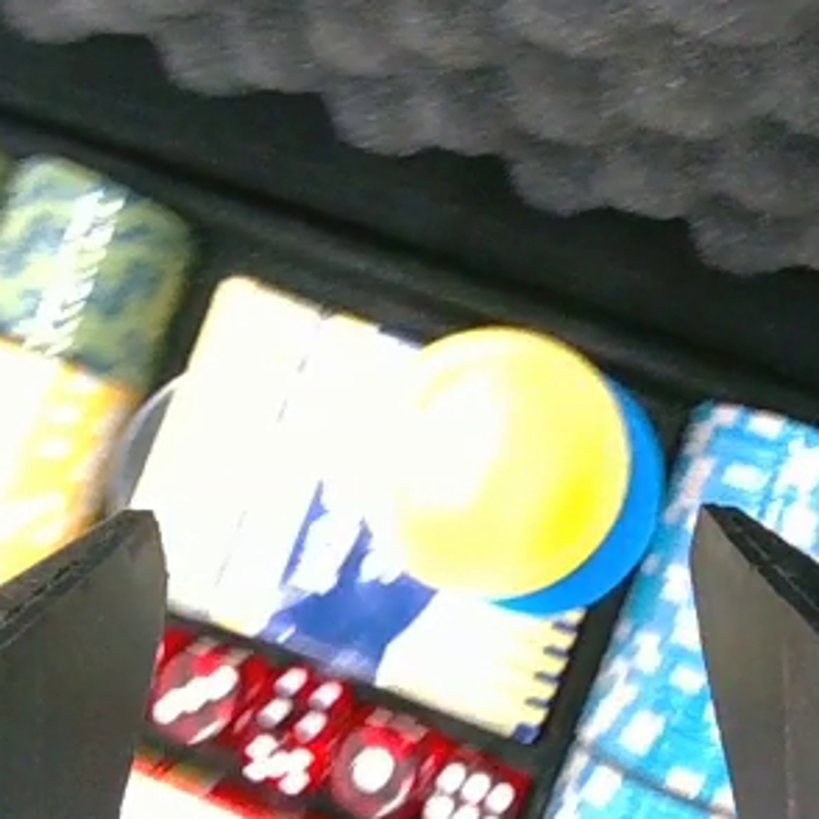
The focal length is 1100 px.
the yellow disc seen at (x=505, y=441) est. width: 45 mm
